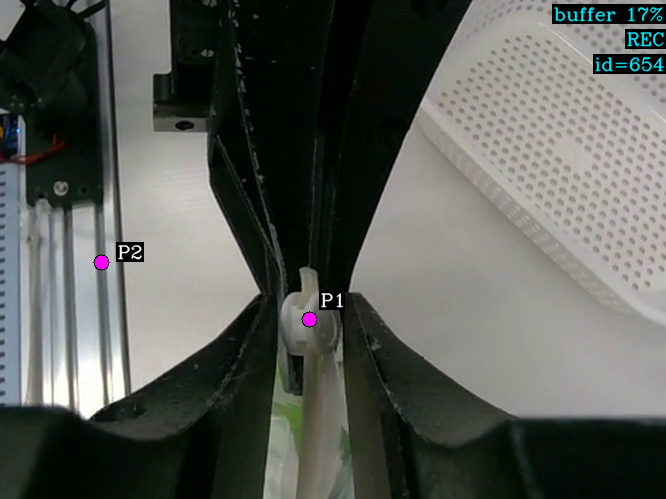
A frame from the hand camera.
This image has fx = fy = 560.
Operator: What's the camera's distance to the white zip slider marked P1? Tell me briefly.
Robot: Depth: 14.4 centimeters.
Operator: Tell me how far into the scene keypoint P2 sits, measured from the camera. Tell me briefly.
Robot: Close to 50.7 centimeters.
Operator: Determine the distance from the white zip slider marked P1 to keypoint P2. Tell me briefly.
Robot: Roughly 41.8 centimeters in a straight line.
